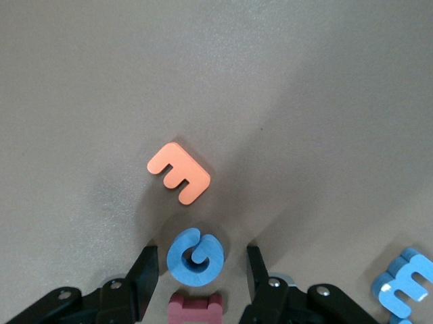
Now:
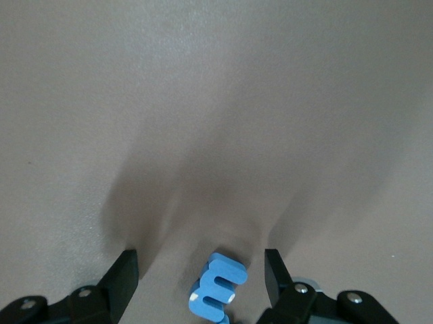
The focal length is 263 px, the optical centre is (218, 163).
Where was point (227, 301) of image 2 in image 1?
[418, 299]
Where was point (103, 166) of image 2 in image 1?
[329, 143]
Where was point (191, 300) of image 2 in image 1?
[383, 290]
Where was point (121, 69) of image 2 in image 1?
[372, 50]
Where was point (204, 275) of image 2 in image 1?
[404, 267]
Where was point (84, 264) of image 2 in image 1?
[283, 235]
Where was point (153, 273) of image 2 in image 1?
[344, 256]
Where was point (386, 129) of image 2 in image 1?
out of view
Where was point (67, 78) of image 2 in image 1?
[319, 52]
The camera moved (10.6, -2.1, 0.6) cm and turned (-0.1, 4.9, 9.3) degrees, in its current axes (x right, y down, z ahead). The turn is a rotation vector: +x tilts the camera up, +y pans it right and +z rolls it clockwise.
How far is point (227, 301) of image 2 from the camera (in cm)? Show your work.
Same point in image 1: (418, 299)
Lens distortion: small
Without the rotation = (418, 299) rotated by (0.1, -4.9, -9.3) degrees = (402, 260)
Parallax in x = 402 - 227 = 175 px
Pixels from centre = 402 - 218 = 184 px
Depth = (focal length * move right - pixels from centre * move ahead) / parallax = (263 * 10.6 - 184 * 0.6) / 175 = (2787.8 - 110.4) / 175 = 2677.4 / 175 = 15.3 cm
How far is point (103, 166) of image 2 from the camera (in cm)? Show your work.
Same point in image 1: (329, 143)
Lens distortion: small
Without the rotation = (329, 143) rotated by (0.1, -4.9, -9.3) degrees = (299, 128)
Parallax in x = 299 - 103 = 196 px
Pixels from centre = 299 - 218 = 81 px
Depth = (focal length * move right - pixels from centre * move ahead) / parallax = (263 * 10.6 - 81 * 0.6) / 196 = (2787.8 - 48.6) / 196 = 2739.2 / 196 = 14.0 cm
